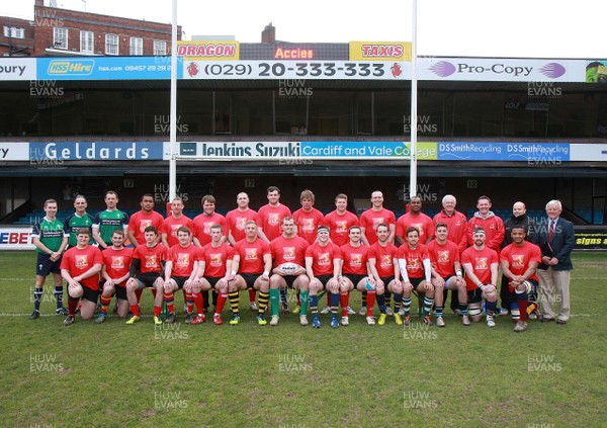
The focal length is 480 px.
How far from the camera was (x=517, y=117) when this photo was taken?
71.6 ft

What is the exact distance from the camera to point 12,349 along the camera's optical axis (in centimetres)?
573

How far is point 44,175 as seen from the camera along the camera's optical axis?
19.5 meters

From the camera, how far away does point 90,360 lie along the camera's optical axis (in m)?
5.32

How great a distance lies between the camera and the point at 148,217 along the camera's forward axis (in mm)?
7863

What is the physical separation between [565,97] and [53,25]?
135 feet

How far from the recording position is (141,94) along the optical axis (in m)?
21.4

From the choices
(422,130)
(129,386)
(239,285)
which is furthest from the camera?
(422,130)

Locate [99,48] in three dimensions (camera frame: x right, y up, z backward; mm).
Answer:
(-18868, 15356, -44031)

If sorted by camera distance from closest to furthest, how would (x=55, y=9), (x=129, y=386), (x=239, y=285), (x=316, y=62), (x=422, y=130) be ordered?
(x=129, y=386), (x=239, y=285), (x=316, y=62), (x=422, y=130), (x=55, y=9)

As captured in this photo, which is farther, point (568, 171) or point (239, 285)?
point (568, 171)

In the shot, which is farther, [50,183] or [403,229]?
[50,183]

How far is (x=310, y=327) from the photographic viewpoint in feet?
21.9

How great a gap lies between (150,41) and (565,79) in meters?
39.3

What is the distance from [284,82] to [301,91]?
1.01 metres

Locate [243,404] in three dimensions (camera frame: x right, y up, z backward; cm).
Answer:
(-53, -168, -421)

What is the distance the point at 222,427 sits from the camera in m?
3.78

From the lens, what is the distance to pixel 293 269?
22.7 ft

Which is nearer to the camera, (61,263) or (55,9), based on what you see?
(61,263)

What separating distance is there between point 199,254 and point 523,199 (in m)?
19.1

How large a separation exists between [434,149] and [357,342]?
15.0 m

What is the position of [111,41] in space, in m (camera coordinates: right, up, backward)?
(-17.98, 16.13, -44.62)

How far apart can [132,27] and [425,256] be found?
46.3 m
